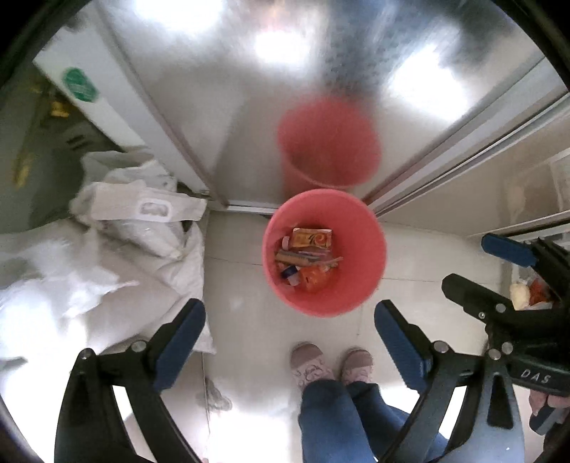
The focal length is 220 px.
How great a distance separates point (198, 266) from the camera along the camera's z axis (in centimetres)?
40.6

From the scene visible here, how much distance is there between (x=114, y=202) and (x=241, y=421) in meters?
0.659

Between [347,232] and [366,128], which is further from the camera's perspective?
[347,232]

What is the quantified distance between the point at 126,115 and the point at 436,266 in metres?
0.790

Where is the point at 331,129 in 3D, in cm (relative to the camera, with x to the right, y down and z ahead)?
(4.5, -11.2, 19.9)

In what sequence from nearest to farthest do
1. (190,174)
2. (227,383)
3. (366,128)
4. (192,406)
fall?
(366,128) < (190,174) < (192,406) < (227,383)

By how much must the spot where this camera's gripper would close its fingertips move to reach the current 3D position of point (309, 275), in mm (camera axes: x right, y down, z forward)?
(53, 51, 389)

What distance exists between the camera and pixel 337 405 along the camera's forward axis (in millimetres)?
352

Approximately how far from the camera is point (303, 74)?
12.9 cm

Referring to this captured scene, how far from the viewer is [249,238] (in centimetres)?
55.5

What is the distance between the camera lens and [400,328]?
8.1 centimetres

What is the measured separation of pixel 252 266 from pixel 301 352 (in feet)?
0.860

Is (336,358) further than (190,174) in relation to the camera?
Yes

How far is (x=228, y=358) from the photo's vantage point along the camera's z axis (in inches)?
20.05

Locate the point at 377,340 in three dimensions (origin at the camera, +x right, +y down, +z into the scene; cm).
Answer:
(26.1, 29.0, 54.0)

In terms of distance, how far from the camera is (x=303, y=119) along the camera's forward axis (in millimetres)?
187

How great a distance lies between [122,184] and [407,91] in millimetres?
347

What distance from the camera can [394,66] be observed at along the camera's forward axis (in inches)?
4.10

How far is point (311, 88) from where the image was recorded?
14.4 cm

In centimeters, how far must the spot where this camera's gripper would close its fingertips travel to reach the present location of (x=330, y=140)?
17.6

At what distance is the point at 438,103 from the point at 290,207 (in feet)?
0.847

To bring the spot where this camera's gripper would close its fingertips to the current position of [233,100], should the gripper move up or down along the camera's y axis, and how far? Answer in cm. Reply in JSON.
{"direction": "up", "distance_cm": 15.7}

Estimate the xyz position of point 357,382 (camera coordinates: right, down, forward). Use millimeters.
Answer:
(191, 385, 474)

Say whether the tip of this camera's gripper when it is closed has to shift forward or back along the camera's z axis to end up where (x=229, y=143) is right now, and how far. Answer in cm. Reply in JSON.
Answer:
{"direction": "forward", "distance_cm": 10.4}

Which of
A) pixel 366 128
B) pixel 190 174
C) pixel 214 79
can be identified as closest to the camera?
pixel 214 79

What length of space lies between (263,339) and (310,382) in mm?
169

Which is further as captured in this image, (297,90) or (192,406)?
(192,406)
